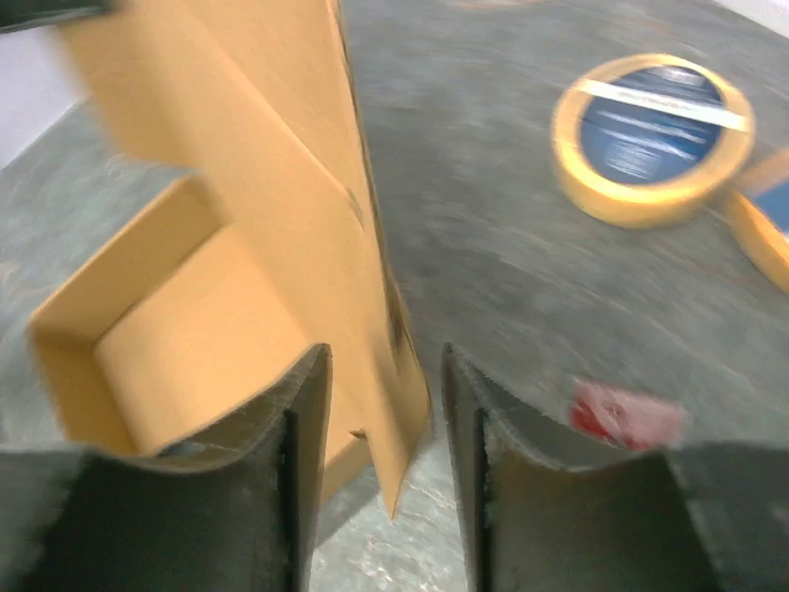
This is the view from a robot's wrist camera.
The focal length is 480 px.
1. If I pad the canvas so the red plastic packet at <636, 419> ends up centred, which side needs the extra padding, right or left?
[A] left
[B] right
B
2. Which side of the red plastic packet at <636, 419> do I nudge, left or right, so it ends up closer to the middle of the image?
[A] left
[B] right
B
